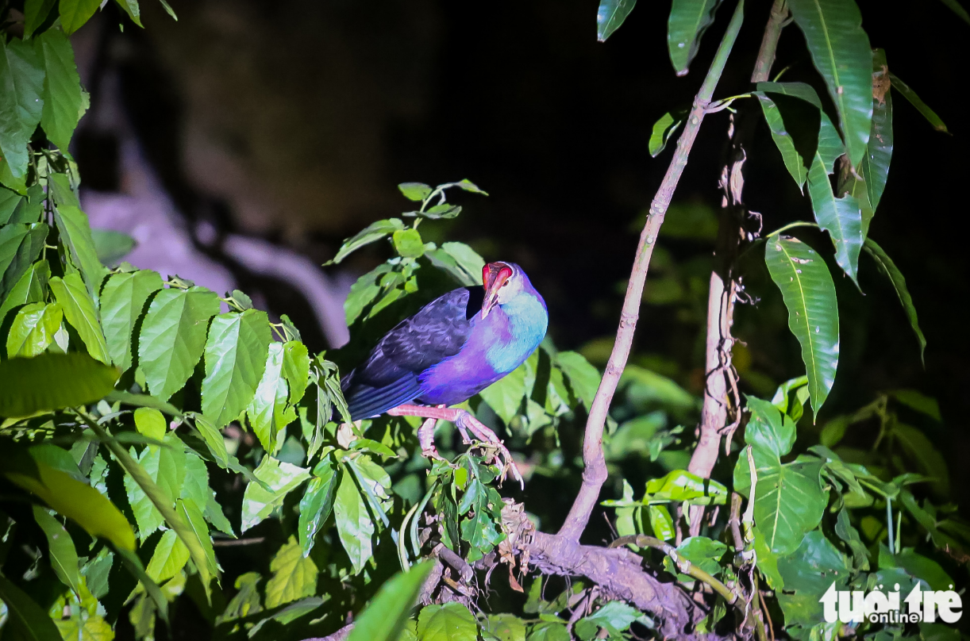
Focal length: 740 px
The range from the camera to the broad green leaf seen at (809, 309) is 77 cm.
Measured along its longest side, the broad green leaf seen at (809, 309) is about 19 cm.
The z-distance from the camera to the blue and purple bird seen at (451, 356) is 101 cm.
